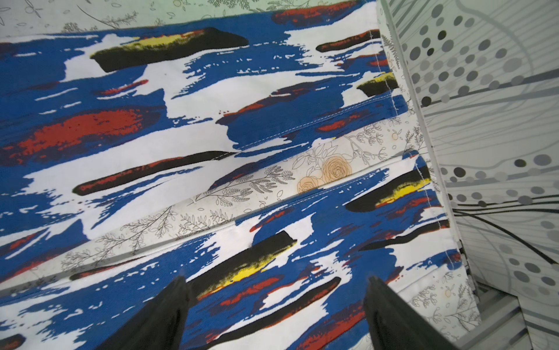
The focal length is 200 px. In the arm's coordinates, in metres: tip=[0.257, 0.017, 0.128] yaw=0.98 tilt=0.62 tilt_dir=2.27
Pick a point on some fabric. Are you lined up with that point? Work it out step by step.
Fabric: pixel (276, 274)
Going straight down, the gripper lands at: (256, 241)
Gap right in the picture: about 0.022 m
Gap up in the picture: about -0.032 m
Picture right, in the arm's axes = (cos(yaw), sin(yaw)) = (cos(0.98), sin(0.98)) = (0.557, 0.830)
Picture up, in the arm's axes = (-sin(yaw), cos(yaw)) = (-0.830, 0.557)
Move = gap right * picture right + gap up * picture up = 0.022 * (0.557, 0.830) + (-0.032) * (-0.830, 0.557) = (0.039, 0.000) m
New position = tip + move = (0.257, 0.017) + (0.039, 0.000) = (0.296, 0.017) m
Length of the move = sqrt(0.039^2 + 0.000^2) = 0.039 m
Lined up (within 0.02 m)? 0.039 >= 0.02, so no
